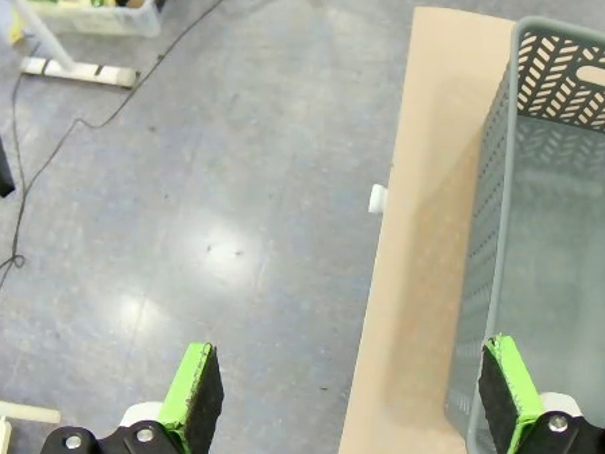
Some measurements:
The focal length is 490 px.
(1) Let me know the depth of the spot at pixel (410,304). (in feet)
Solution: 1.3
(2) Measure the straight-line distance from the spot at pixel (100,321) to the spot at pixel (382,344). (in feet)
Solution: 3.8
(3) checking depth order, the spot at pixel (526,344) or the spot at pixel (106,151) nearer the camera?
Solution: spot at pixel (526,344)
